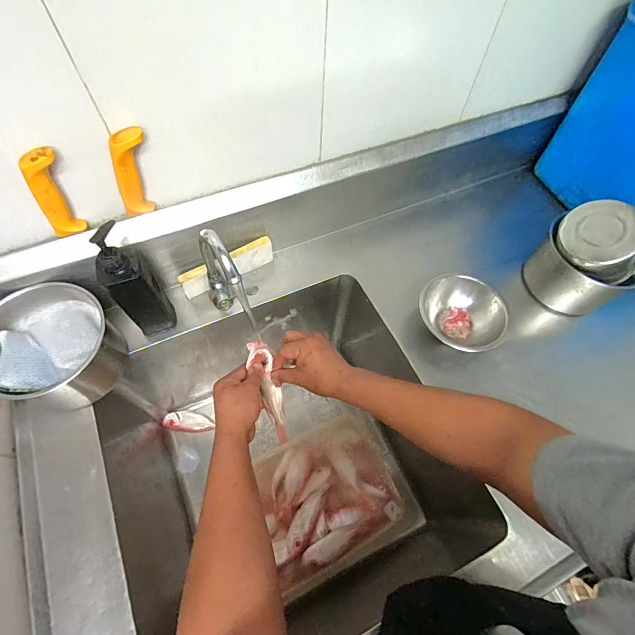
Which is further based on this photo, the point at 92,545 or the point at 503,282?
the point at 503,282

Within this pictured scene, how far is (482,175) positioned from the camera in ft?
2.773

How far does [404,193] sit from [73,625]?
2.880 feet

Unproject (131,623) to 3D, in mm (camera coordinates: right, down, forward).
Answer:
(-237, 391, 460)

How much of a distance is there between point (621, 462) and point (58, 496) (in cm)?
66.8

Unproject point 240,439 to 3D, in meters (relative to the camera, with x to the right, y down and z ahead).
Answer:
(-0.098, 0.156, 0.458)

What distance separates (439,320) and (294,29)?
51.3 centimetres

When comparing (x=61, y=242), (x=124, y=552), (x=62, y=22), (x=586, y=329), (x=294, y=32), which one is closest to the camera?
(x=62, y=22)

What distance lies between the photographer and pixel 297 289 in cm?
73.0

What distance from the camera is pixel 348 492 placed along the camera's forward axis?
2.548 feet

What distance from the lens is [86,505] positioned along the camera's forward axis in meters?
0.515

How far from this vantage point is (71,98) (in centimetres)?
41.4

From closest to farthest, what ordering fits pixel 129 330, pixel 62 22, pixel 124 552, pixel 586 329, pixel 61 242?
pixel 62 22 → pixel 124 552 → pixel 61 242 → pixel 129 330 → pixel 586 329

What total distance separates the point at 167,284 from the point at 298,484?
500 mm

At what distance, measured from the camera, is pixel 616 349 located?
699mm

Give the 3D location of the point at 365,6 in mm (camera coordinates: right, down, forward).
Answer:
(62, -403, 467)

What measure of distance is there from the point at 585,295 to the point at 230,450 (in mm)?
647

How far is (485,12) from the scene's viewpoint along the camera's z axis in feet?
1.808

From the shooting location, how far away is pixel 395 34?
52.7cm

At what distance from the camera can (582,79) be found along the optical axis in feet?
2.379

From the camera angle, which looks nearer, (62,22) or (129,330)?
(62,22)

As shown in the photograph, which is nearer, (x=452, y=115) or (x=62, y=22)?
(x=62, y=22)

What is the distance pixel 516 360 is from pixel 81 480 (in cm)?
74.4
